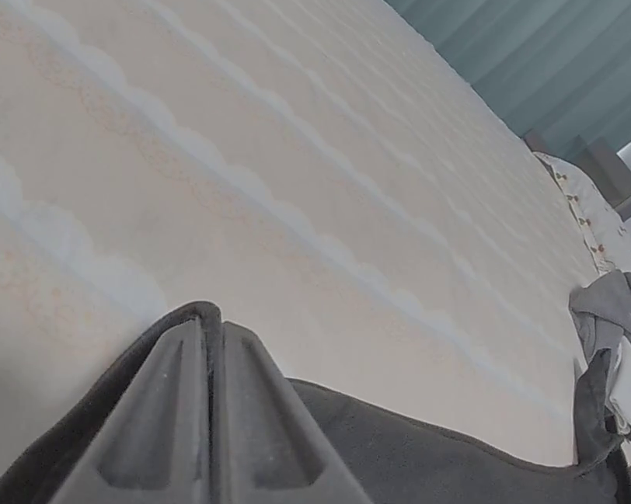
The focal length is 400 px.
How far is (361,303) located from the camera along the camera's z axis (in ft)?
0.678

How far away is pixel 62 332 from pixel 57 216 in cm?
3.7

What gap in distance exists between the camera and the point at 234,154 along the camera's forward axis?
0.185 metres

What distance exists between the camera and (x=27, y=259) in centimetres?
9.7

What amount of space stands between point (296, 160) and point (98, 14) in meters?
0.133

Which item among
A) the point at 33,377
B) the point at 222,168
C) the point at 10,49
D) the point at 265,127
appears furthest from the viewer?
the point at 265,127

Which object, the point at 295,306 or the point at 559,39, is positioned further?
the point at 559,39

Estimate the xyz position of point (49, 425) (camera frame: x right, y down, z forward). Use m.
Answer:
(-0.062, 0.048, 0.088)

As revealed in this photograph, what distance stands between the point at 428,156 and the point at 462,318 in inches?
7.14

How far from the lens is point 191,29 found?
8.17 inches

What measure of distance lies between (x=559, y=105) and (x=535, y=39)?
1.056 ft

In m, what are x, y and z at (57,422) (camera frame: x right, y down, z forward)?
(-0.061, 0.048, 0.090)

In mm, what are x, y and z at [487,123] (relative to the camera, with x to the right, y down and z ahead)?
(408, -271, 902)

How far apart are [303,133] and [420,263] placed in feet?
0.369

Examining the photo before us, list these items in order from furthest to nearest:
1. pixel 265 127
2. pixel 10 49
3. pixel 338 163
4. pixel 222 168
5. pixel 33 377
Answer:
pixel 338 163, pixel 265 127, pixel 222 168, pixel 10 49, pixel 33 377

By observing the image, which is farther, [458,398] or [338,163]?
[338,163]

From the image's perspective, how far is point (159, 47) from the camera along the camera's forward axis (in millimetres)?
179

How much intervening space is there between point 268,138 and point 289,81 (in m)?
0.078

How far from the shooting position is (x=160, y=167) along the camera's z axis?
14.8 centimetres

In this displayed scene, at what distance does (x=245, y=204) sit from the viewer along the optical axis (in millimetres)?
176

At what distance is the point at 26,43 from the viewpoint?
0.384 feet

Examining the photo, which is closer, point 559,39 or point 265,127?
point 265,127

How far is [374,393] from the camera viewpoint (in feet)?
0.603
